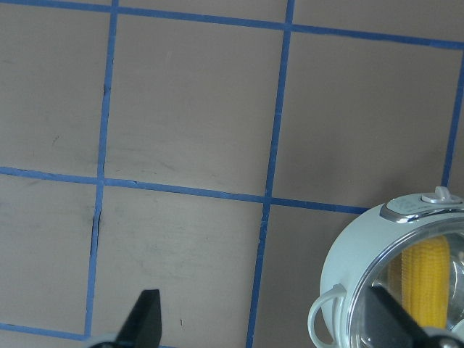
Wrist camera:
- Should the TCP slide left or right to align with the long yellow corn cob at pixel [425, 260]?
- right
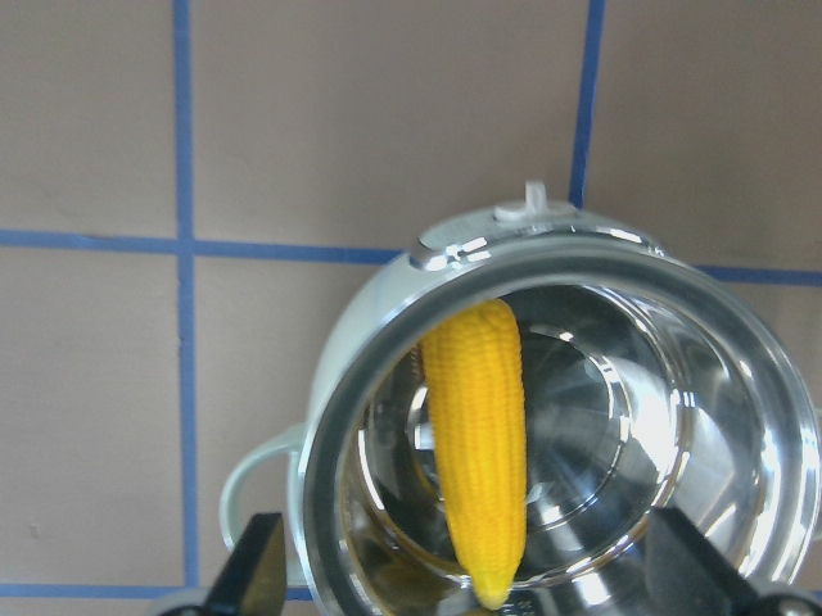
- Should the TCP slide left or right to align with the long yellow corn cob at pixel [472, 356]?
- right
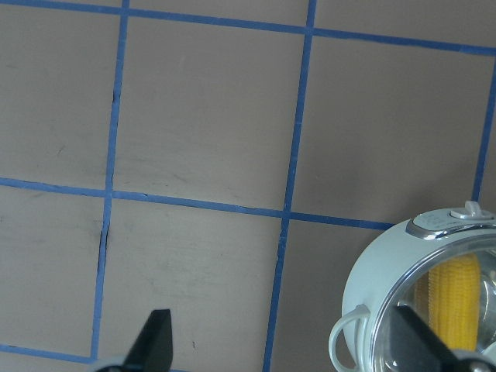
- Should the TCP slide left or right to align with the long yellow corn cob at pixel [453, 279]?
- right
